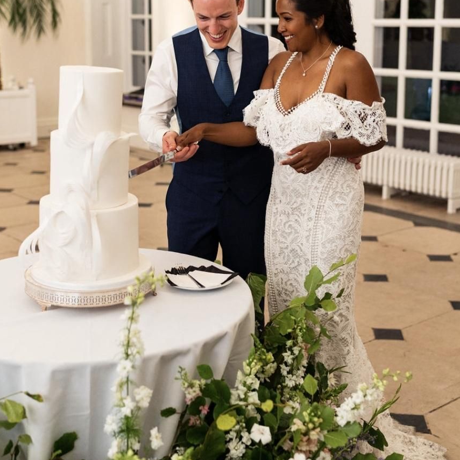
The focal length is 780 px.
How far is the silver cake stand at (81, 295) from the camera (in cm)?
187.9
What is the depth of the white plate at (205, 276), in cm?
210.0
